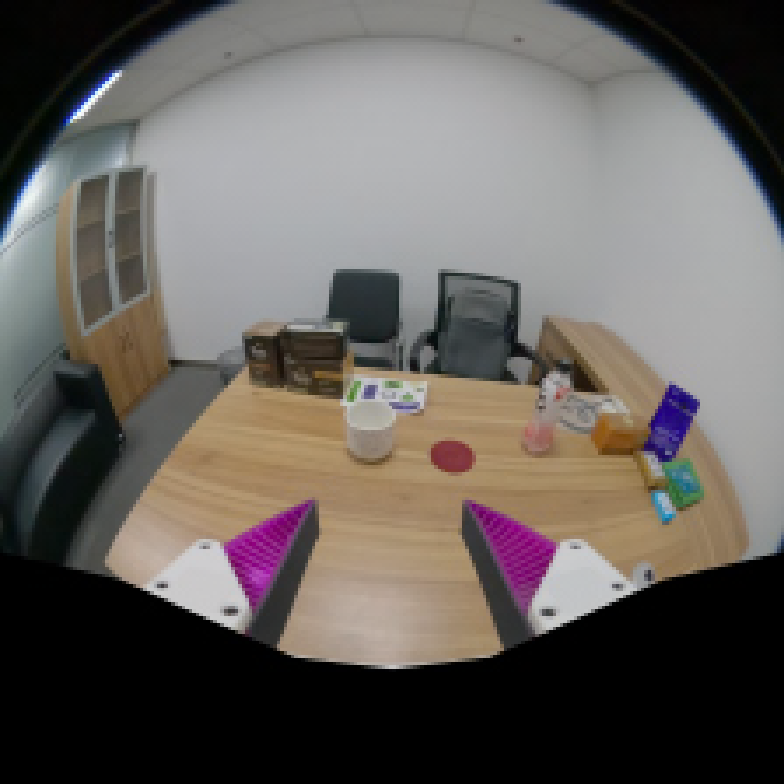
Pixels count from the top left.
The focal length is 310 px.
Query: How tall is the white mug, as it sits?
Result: Its top is 3.5 inches up.
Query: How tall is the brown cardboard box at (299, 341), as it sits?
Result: It's 6.8 inches tall.
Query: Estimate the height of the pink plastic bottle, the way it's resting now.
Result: It stands 8.0 inches high.
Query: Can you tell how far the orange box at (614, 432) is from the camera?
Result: Around 21.5 inches.
